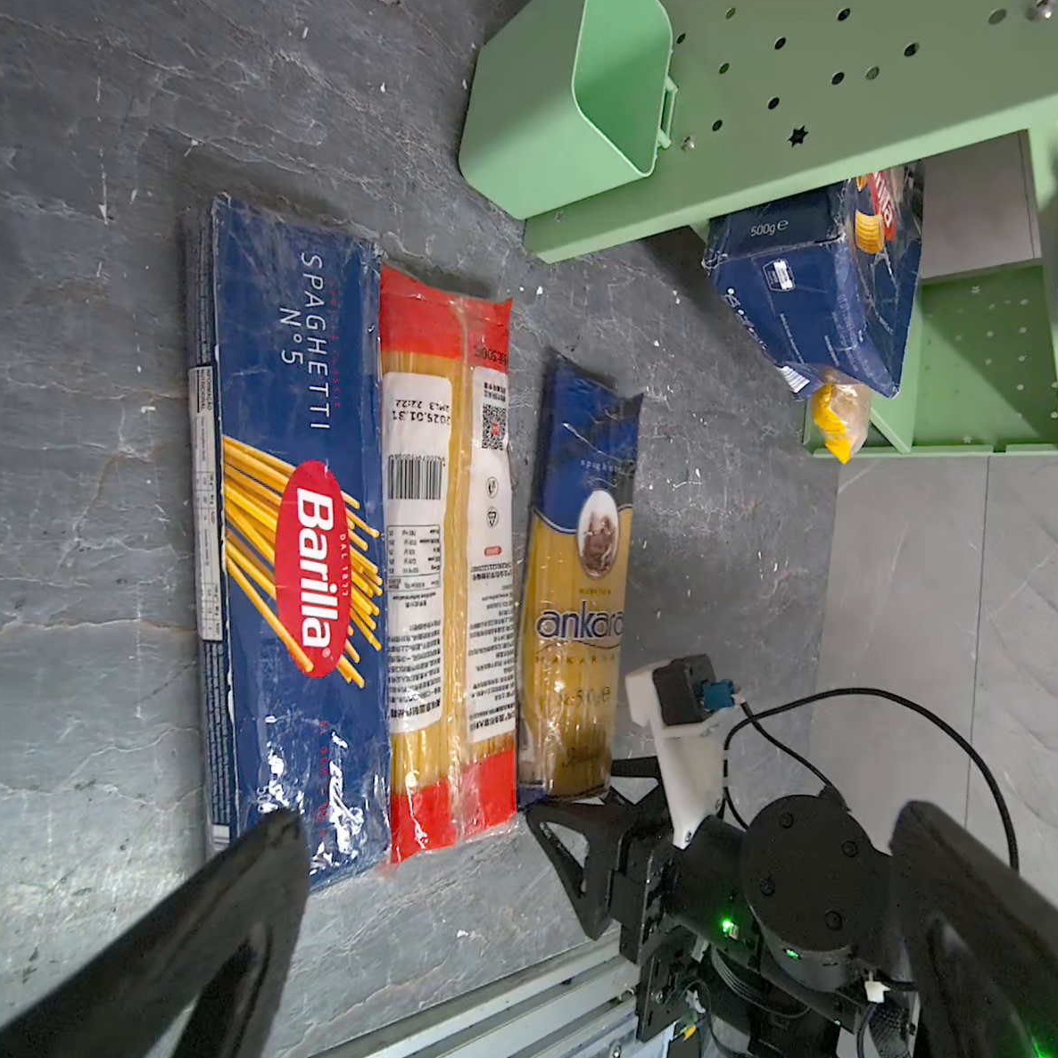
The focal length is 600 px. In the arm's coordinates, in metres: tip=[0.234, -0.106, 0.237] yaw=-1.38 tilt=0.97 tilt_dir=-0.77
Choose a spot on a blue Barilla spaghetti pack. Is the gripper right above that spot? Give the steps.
Blue Barilla spaghetti pack: pixel (279, 277)
Going straight down, the gripper lands at: (157, 649)
Gap right in the picture ≈ 0.028 m
Gap up in the picture ≈ 0.138 m
Picture right, in the arm's axes = (cos(yaw), sin(yaw)) = (cos(-1.38), sin(-1.38)) = (0.190, -0.982)
Picture up, in the arm's axes = (-sin(yaw), cos(yaw)) = (0.982, 0.190)
Move = gap right · picture right + gap up · picture up = 0.028 · (0.190, -0.982) + 0.138 · (0.982, 0.190) = (0.141, -0.001) m
New position = tip + move = (0.234, -0.106) + (0.141, -0.001) = (0.375, -0.107) m
Length of the move = √(0.141² + (-0.001)²) = 0.141 m
Lined up (within 0.02 m)? 0.141 ≥ 0.02, so no
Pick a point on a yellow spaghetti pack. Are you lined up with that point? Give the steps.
Yellow spaghetti pack: pixel (440, 334)
Going straight down, the gripper lands at: (157, 649)
Gap right in the picture ≈ 0.107 m
Gap up in the picture ≈ 0.136 m
Picture right, in the arm's axes = (cos(yaw), sin(yaw)) = (cos(-1.38), sin(-1.38)) = (0.190, -0.982)
Picture up, in the arm's axes = (-sin(yaw), cos(yaw)) = (0.982, 0.190)
Move = gap right · picture right + gap up · picture up = 0.107 · (0.190, -0.982) + 0.136 · (0.982, 0.190) = (0.154, -0.079) m
New position = tip + move = (0.234, -0.106) + (0.154, -0.079) = (0.388, -0.185) m
Length of the move = √(0.154² + (-0.079)²) = 0.173 m
Lined up (within 0.02 m)? 0.173 ≥ 0.02, so no
